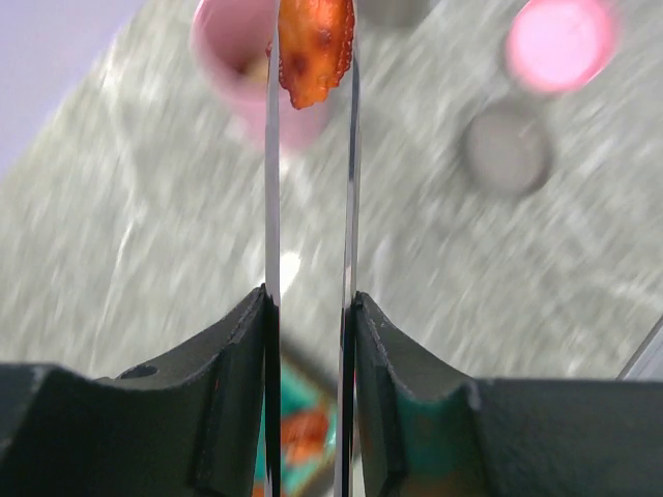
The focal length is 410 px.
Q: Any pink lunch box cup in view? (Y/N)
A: Y
